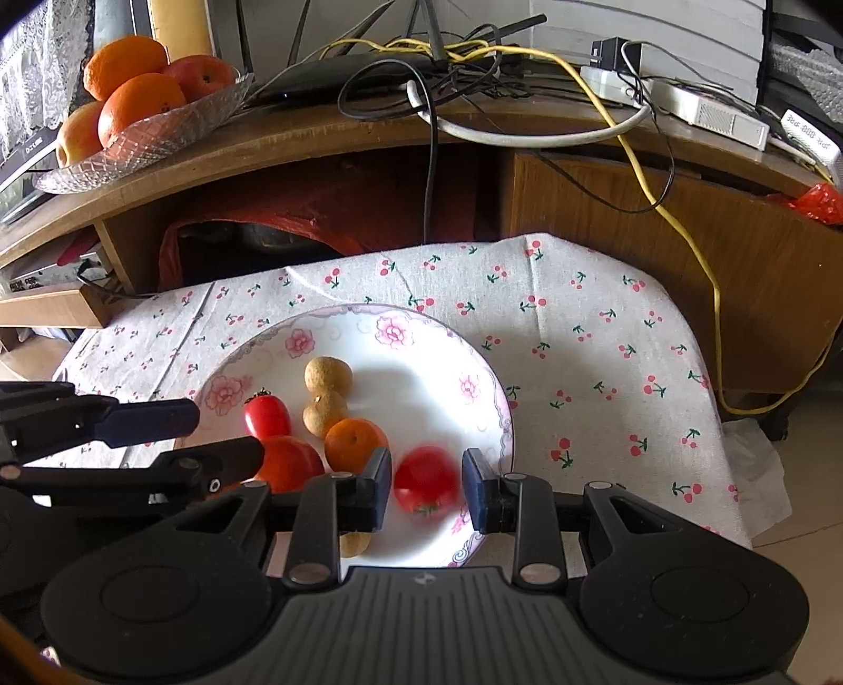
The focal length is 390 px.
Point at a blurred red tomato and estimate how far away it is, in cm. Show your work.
Position in the image: (426, 479)
Opposite edges: (427, 446), (427, 514)
Size in pixels = 514 - 446 = 68 px
Physical size: about 3.2 cm
Depth = focal length * physical size / size in pixels = 390 * 3.2 / 68 = 18.4 cm
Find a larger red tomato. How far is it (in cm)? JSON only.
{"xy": [289, 462], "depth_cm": 16.9}
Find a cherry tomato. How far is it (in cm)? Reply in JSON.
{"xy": [266, 416], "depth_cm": 20.2}
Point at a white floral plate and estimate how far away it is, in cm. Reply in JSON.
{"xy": [422, 328], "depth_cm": 22.9}
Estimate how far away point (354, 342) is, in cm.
24.5
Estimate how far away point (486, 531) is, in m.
0.10
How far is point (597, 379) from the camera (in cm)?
22.7
